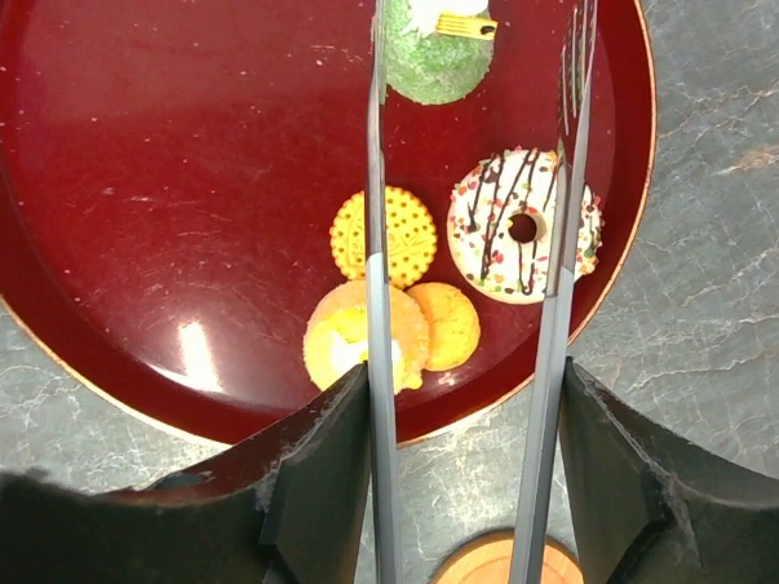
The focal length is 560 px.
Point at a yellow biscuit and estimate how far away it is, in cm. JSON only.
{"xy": [447, 309], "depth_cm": 26.2}
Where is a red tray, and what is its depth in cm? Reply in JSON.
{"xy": [147, 123], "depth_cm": 24.8}
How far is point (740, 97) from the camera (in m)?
0.284
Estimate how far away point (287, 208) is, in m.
0.258
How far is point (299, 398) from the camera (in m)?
0.266
